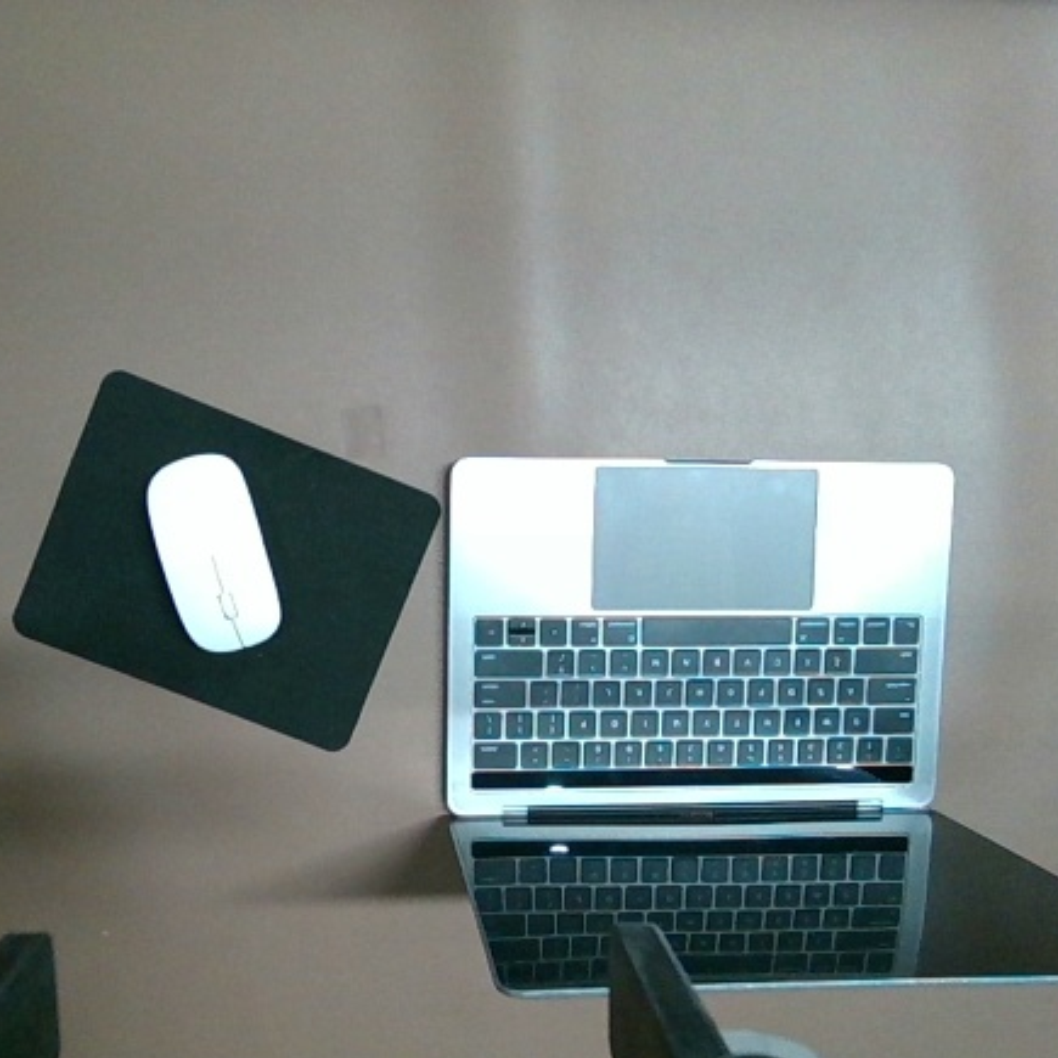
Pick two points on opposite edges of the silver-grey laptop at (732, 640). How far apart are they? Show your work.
True size ≈ 30.2 cm
Opposite edges: (449, 638), (943, 643)
Size in the image = √((943 − 449)² + (643 − 638)²) = 494 px
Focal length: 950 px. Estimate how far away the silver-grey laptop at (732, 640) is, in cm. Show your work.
Distance from the camera = focal length × true size ÷ size in the image = 950 × 30.2 ÷ 494 = 58.1 cm
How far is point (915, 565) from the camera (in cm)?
56.4
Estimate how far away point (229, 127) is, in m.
0.525
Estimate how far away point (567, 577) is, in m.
0.551
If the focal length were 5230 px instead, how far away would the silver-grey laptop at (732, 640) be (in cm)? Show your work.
Distance from the camera = focal length × true size ÷ size in the image = 5230 × 30.2 ÷ 494 = 319.7 cm
